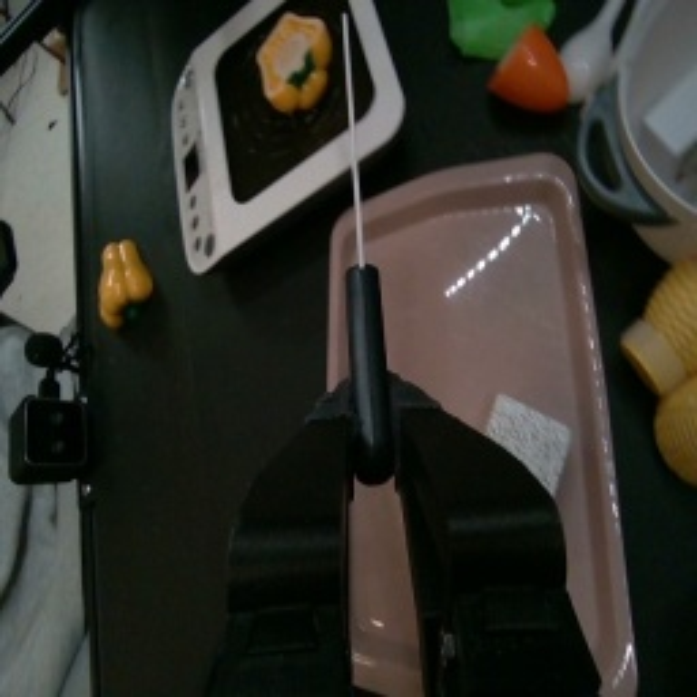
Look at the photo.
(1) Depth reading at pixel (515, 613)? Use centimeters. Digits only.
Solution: 6.9
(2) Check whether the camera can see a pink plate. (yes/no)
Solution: yes
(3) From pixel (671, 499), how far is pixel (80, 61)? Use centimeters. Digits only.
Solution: 61.4
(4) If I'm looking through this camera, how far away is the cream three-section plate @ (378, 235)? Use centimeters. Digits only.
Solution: can't see any cream three-section plate
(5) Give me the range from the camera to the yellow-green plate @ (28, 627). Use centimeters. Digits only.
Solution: not visible
